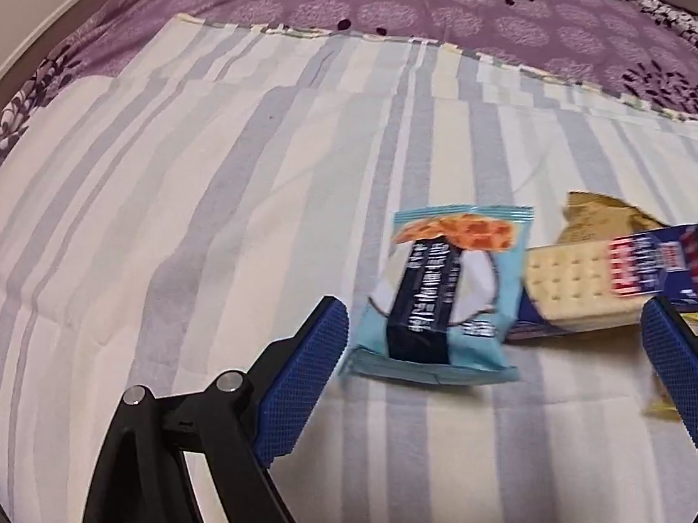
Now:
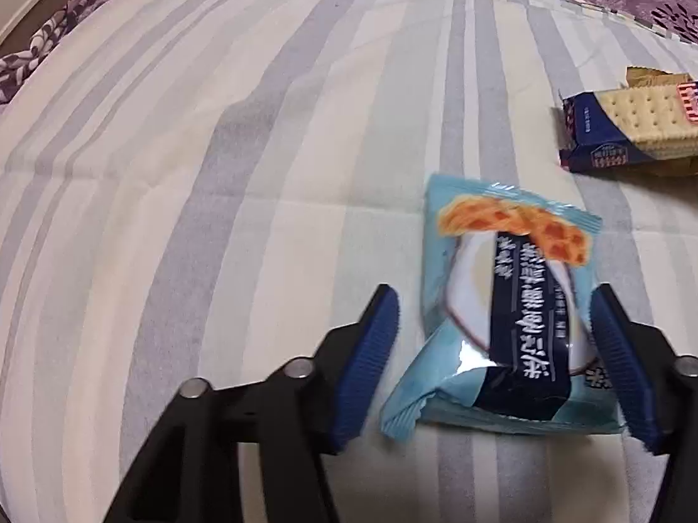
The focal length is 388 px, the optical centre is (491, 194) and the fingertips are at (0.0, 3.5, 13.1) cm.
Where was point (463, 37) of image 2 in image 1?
[393, 161]
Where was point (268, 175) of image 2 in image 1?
[195, 347]
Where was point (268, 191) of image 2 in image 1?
[197, 364]
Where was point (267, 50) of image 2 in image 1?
[196, 187]
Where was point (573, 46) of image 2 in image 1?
[515, 160]
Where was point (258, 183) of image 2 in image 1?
[188, 355]
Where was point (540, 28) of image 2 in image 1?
[482, 137]
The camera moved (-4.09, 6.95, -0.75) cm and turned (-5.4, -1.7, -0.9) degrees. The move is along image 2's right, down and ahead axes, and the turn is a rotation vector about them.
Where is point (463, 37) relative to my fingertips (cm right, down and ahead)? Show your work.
Match in image 1: (393, 161)
Lens distortion: too large to triangulate
Depth by eye ≈ 27.5 cm
Right of the camera ≈ -2.1 cm
Down from the camera ≈ -11.9 cm
Offset = (right, down, depth) − fingertips = (-2.1, -11.9, 27.5) − (0.0, 3.5, 13.1) = (-2.1, -15.4, 14.4) cm
Between the fingers? no
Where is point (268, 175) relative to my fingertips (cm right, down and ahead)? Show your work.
Match in image 1: (195, 347)
Lens distortion: too large to triangulate
Depth by eye ≈ 15.8 cm
Right of the camera ≈ -10.3 cm
Down from the camera ≈ -0.9 cm
Offset = (right, down, depth) − fingertips = (-10.3, -0.9, 15.8) − (0.0, 3.5, 13.1) = (-10.3, -4.4, 2.7) cm
Between the fingers? no
